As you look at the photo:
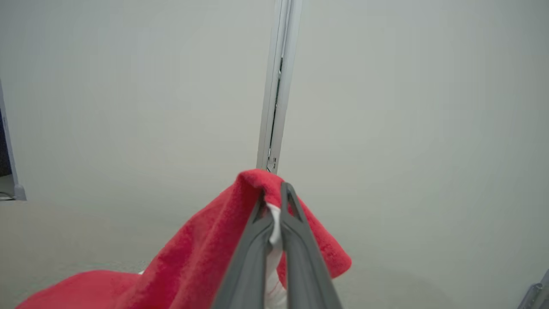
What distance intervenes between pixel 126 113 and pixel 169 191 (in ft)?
0.92

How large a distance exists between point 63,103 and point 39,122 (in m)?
0.13

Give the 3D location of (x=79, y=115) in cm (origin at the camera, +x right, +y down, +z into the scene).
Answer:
(-63.8, -12.7, 68.2)

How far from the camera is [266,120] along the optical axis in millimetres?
628

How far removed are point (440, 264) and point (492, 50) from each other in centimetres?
62.9

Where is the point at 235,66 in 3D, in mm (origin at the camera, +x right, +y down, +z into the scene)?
(-106, -246, 601)

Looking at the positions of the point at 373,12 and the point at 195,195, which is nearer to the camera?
the point at 373,12

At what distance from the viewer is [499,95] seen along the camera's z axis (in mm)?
534

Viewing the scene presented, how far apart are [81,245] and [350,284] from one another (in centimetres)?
48.2

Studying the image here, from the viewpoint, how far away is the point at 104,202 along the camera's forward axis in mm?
734

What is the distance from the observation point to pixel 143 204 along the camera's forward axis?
71.9 centimetres

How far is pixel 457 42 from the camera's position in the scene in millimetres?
527

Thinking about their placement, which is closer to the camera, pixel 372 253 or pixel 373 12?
pixel 373 12

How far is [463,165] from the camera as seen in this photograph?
0.58 m

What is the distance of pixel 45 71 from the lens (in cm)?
66.5

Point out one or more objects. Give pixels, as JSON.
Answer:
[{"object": "garment", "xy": [193, 257]}]

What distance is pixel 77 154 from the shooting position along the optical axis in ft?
2.33
